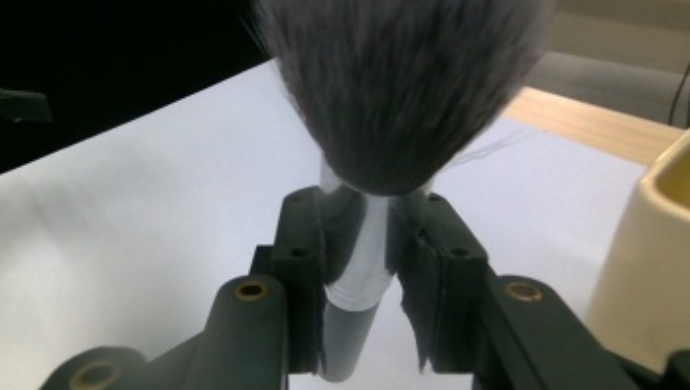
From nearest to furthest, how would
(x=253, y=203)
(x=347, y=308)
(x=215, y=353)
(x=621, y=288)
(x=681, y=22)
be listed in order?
(x=215, y=353), (x=347, y=308), (x=621, y=288), (x=253, y=203), (x=681, y=22)

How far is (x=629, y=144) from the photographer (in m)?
0.392

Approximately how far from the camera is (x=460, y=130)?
0.220ft

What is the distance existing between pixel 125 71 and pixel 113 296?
647 millimetres

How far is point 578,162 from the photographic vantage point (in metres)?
0.359

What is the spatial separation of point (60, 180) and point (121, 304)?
225 millimetres

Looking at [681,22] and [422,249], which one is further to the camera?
[681,22]

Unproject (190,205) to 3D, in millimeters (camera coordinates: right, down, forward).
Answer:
(-140, 10, 380)

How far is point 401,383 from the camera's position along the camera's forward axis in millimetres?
234

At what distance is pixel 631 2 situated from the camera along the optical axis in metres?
1.234

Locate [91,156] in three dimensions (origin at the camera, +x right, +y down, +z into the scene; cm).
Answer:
(-29.1, -4.4, 47.5)

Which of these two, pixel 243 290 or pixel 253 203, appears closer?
pixel 243 290

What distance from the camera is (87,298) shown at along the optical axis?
0.308 metres

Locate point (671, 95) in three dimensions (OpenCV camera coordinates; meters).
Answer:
(0.960, -0.294, 1.307)

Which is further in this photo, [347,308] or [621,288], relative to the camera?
[621,288]

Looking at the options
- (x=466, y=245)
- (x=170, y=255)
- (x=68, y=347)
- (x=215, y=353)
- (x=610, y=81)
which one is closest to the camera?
(x=215, y=353)

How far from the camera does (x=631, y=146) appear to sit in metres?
0.388

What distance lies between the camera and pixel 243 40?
3.263 ft

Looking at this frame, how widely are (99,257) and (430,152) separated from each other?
35.2 centimetres

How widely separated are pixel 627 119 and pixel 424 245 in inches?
17.33

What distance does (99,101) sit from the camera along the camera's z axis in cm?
79.3

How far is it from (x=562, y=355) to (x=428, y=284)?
0.027 metres

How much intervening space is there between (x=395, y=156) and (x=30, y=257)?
1.319 feet
